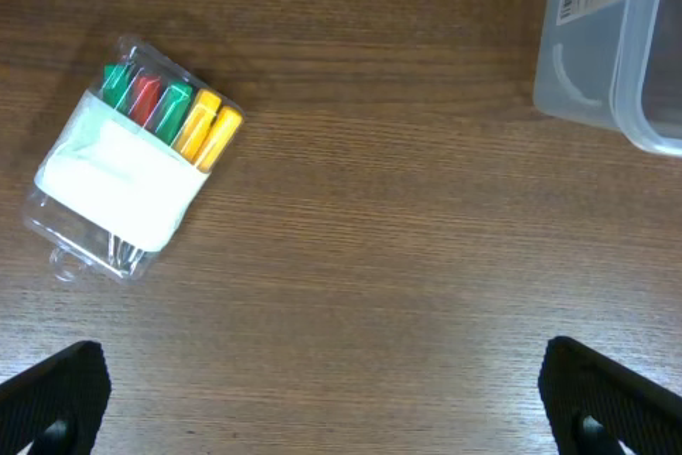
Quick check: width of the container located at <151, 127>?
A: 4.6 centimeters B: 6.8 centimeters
B
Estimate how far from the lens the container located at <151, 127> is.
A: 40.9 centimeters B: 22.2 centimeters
B
